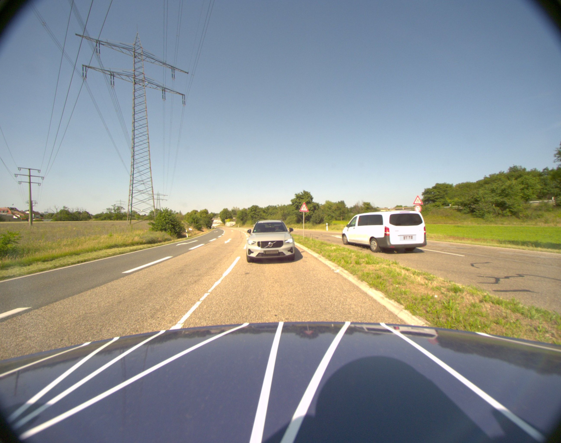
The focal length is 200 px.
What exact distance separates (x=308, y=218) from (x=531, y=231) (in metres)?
33.0

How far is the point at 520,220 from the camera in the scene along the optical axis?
119 ft

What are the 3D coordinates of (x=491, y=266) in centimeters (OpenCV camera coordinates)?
(676, 137, 636)

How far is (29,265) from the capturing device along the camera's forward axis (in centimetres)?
867

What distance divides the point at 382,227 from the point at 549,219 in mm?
48659

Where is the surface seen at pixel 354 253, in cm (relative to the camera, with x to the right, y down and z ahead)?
(315, 130, 849)

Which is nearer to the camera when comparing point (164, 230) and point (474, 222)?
point (164, 230)

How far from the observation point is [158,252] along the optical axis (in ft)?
40.6

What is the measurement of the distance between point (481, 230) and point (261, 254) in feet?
97.9

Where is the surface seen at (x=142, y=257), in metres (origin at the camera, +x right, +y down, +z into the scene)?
(-7.55, 1.82, 10.71)

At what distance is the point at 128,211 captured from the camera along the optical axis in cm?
5132

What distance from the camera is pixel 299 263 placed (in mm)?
7781

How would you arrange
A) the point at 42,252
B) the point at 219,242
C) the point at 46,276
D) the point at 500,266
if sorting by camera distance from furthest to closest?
the point at 219,242, the point at 42,252, the point at 46,276, the point at 500,266

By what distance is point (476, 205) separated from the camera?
41739 mm

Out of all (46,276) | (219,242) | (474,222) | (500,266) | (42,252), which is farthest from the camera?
(474,222)

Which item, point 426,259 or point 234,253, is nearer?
point 426,259

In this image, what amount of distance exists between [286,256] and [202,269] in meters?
3.21

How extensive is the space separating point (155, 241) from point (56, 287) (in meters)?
15.4

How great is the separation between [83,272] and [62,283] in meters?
1.63

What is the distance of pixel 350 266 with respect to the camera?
605 centimetres

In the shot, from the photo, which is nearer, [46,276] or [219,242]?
[46,276]

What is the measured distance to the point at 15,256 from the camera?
32.7 feet

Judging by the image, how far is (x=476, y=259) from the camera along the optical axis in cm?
748
